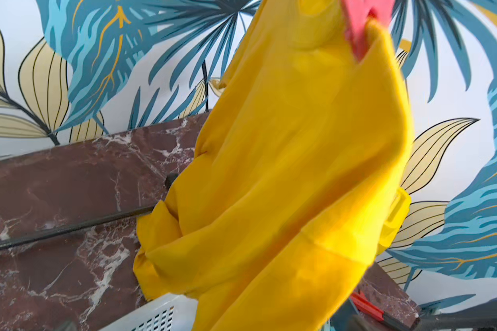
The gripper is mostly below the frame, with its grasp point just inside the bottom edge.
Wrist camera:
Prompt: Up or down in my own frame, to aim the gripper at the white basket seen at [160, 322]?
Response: It's down in the gripper's frame.

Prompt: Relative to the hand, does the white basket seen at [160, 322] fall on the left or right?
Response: Left, as far as I can tell.

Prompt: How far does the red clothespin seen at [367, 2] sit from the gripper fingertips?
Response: Something like 13.2 cm.

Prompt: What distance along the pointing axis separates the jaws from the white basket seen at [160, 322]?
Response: 16.9 cm forward.

